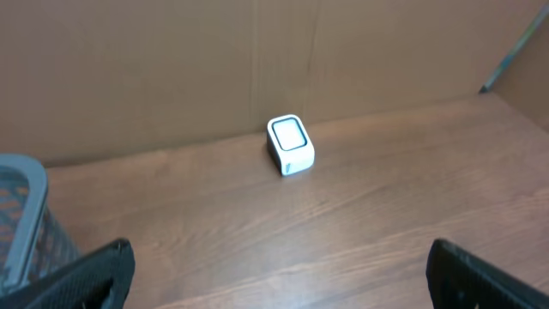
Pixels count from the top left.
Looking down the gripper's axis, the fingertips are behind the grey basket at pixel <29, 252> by 0.125 metres.
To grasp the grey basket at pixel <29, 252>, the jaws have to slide left.
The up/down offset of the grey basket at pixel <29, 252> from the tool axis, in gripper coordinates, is 0.129 metres down.
